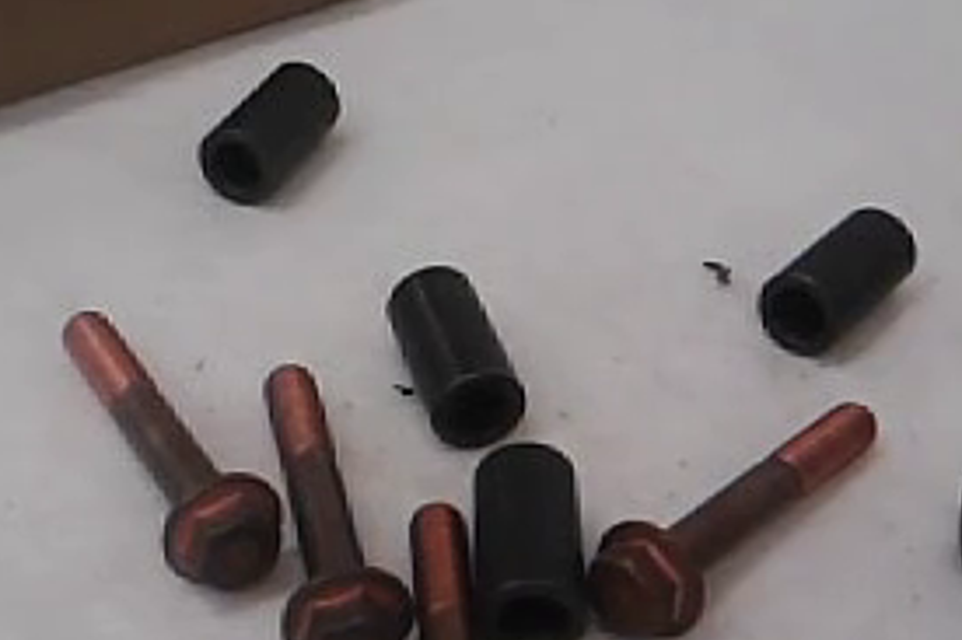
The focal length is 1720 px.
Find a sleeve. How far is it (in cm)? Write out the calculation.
Pixel: (529, 547)
Edge pixels: (475, 555), (583, 546)
Apparent span = √((583 − 475)² + (555 − 546)²) = 108 px
Actual span ≈ 1.7 cm
Distance = focal length × actual span ÷ apparent span = 1720 × 1.7 ÷ 108 = 27.1 cm
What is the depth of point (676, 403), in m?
0.323
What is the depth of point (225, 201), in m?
0.362
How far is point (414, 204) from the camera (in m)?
0.369
